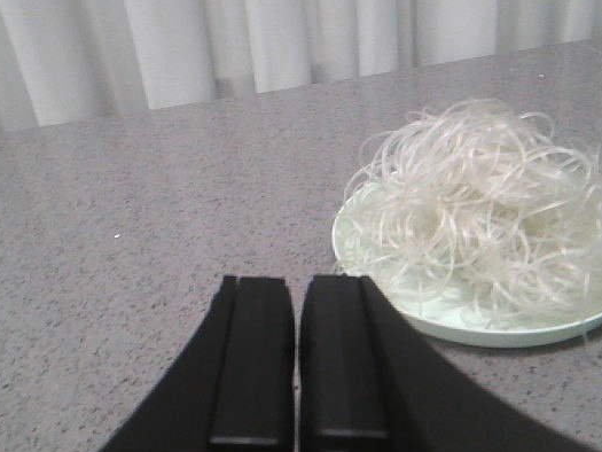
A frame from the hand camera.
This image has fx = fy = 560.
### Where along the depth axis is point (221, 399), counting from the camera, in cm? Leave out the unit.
7.9

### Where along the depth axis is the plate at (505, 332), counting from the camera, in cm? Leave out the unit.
28.0

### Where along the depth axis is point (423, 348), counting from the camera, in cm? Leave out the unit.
8.7

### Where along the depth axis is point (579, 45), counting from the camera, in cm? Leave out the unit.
68.6

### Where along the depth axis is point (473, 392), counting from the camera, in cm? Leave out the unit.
7.5

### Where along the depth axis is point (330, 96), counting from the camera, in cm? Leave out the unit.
63.7

